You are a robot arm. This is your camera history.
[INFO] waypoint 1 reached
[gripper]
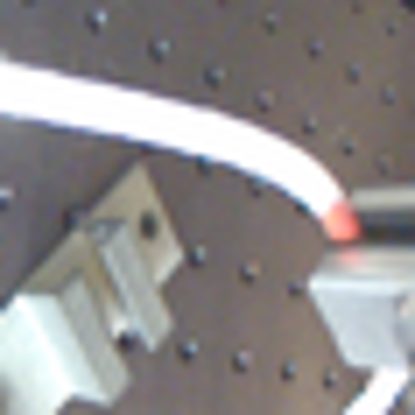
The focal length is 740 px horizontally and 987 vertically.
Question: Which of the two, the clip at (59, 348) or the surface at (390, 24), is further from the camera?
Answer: Farther: the surface at (390, 24)

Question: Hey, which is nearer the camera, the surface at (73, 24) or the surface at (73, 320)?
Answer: The surface at (73, 320) is nearer the lens.

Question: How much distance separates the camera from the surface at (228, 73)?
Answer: The depth is 27.2 cm.

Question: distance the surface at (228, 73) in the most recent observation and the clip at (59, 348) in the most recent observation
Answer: Around 10.4 cm.

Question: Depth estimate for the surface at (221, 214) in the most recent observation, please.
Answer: About 26.7 cm from the camera.

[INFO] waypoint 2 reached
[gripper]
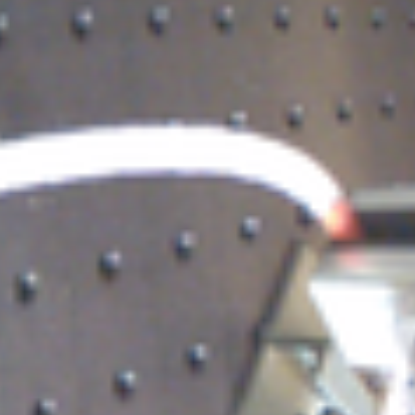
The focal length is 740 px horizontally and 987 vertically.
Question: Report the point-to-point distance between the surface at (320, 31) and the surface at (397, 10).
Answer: Straight line: 4.6 cm.

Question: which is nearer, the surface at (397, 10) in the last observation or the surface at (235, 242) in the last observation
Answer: The surface at (235, 242) in the last observation, by the look of it.

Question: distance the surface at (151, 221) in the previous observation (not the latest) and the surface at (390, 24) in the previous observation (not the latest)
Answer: I get 15.4 cm.

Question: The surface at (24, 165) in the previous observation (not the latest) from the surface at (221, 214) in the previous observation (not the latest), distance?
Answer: 7.8 cm

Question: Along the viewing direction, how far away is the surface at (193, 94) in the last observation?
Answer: Roughly 21.4 cm.

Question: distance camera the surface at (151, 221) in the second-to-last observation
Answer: 24.9 cm from the camera.

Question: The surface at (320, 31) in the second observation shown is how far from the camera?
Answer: Close to 24.8 cm.

